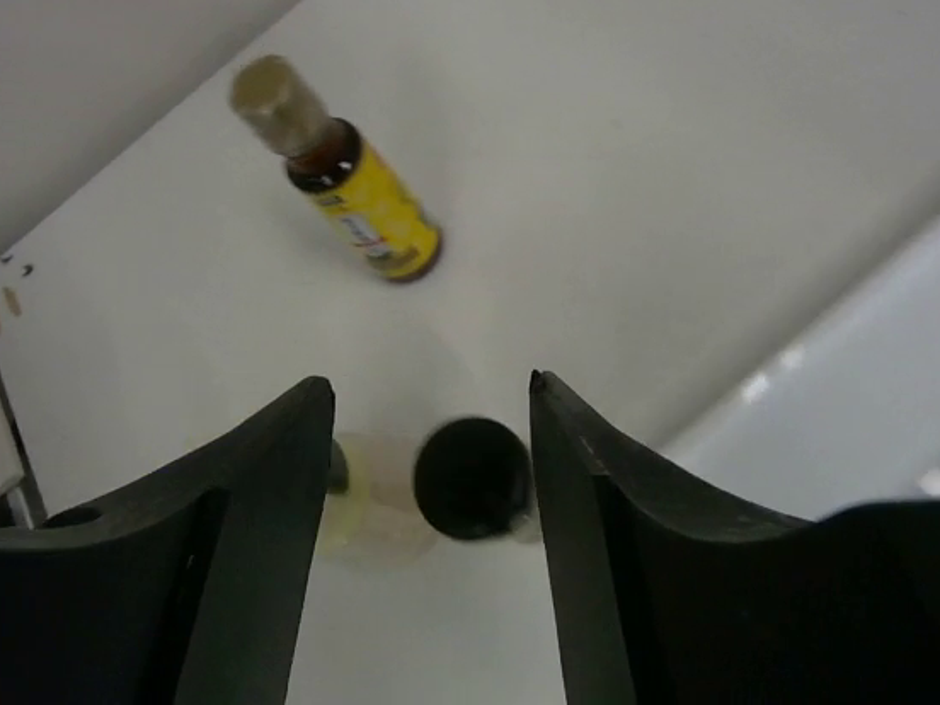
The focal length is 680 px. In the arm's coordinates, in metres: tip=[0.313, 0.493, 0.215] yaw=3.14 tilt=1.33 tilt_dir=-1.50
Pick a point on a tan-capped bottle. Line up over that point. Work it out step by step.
Tan-capped bottle: pixel (332, 164)
Where the gripper would land: (512, 460)
Offset right in the picture ≈ -0.066 m
Offset up in the picture ≈ 0.123 m
Picture right, in the arm's axes = (cos(yaw), sin(yaw)) = (cos(3.14), sin(3.14)) = (-1.000, 0.002)
Picture up, in the arm's axes = (-sin(yaw), cos(yaw)) = (-0.002, -1.000)
Move = offset right · picture right + offset up · picture up = -0.066 · (-1.000, 0.002) + 0.123 · (-0.002, -1.000) = (0.066, -0.123) m
Target = tip + move = (0.313, 0.493) + (0.066, -0.123) = (0.379, 0.370) m
Distance to move = √(0.066² + (-0.123)²) = 0.140 m
Lined up before moving (within 0.02 m)? 0.140 ≥ 0.02, so no
